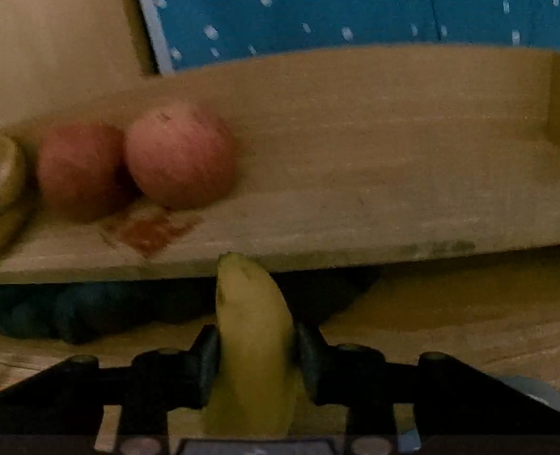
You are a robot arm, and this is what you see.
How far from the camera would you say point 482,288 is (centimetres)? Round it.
23 centimetres, roughly.
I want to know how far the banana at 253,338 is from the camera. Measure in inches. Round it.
The depth is 5 inches.
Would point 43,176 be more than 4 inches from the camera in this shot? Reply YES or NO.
YES
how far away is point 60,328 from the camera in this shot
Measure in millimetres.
It's roughly 227 millimetres from the lens.
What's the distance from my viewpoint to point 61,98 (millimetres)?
Point 61,98 sits about 264 millimetres away.
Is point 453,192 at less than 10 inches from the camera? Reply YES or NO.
YES
